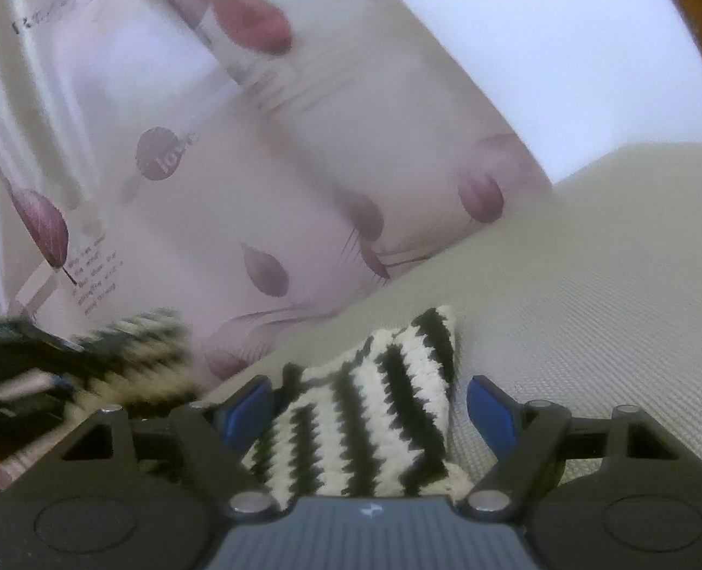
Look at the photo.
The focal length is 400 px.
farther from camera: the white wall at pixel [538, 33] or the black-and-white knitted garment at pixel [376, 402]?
white wall
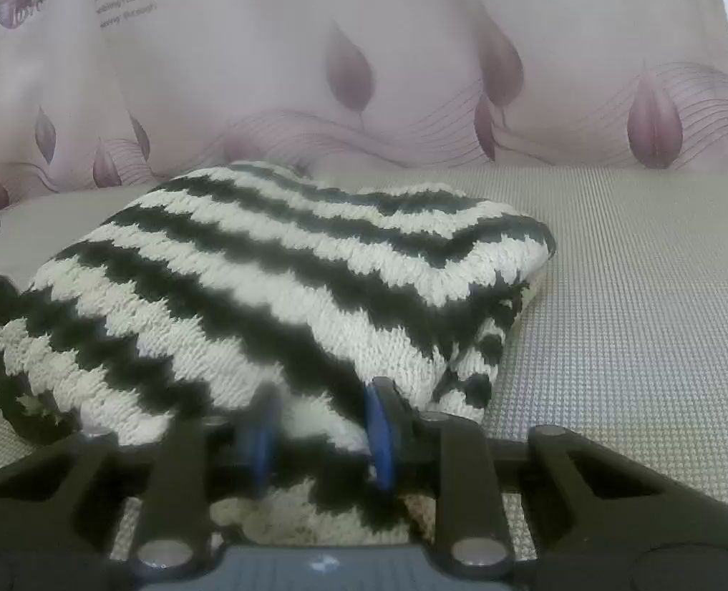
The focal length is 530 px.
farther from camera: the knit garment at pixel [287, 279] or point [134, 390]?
knit garment at pixel [287, 279]
